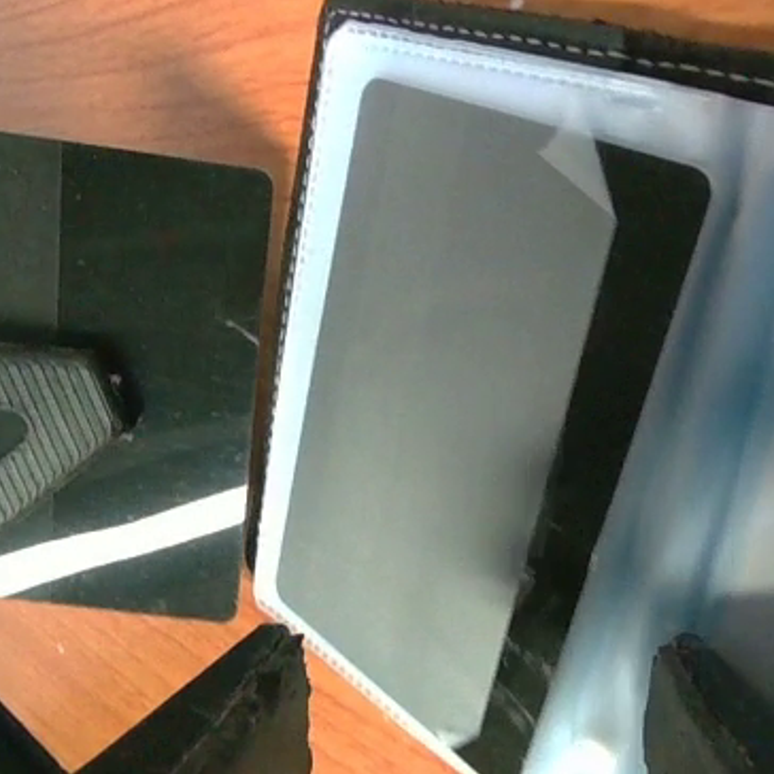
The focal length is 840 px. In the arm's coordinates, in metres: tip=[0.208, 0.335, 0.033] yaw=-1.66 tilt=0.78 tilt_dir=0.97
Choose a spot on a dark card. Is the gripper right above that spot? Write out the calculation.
Dark card: at (115, 303)
Going straight down, the gripper lands at: (556, 629)
Gap right in the image ≈ -0.081 m
Gap up in the image ≈ 0.040 m
Image right, in the arm's axes = (cos(yaw), sin(yaw)) = (cos(-1.66), sin(-1.66)) = (-0.089, -0.996)
Image up, in the arm's axes = (-sin(yaw), cos(yaw)) = (0.996, -0.089)
Move = gap right * image right + gap up * image up = -0.081 * (-0.089, -0.996) + 0.040 * (0.996, -0.089) = (0.047, 0.077) m
Target = tip + move = (0.208, 0.335) + (0.047, 0.077) = (0.255, 0.412) m
Distance to move = sqrt(0.047^2 + 0.077^2) = 0.090 m
Lined up (within 0.02 m)? 0.090 >= 0.02, so no
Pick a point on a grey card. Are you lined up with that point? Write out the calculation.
Grey card: at (434, 388)
Going straight down, the gripper lands at: (556, 629)
Gap right in the image ≈ -0.019 m
Gap up in the image ≈ 0.029 m
Image right, in the arm's axes = (cos(yaw), sin(yaw)) = (cos(-1.66), sin(-1.66)) = (-0.089, -0.996)
Image up, in the arm's axes = (-sin(yaw), cos(yaw)) = (0.996, -0.089)
Move = gap right * image right + gap up * image up = -0.019 * (-0.089, -0.996) + 0.029 * (0.996, -0.089) = (0.031, 0.016) m
Target = tip + move = (0.208, 0.335) + (0.031, 0.016) = (0.239, 0.351) m
Distance to move = sqrt(0.031^2 + 0.016^2) = 0.035 m
Lined up (within 0.02 m)? 0.035 >= 0.02, so no
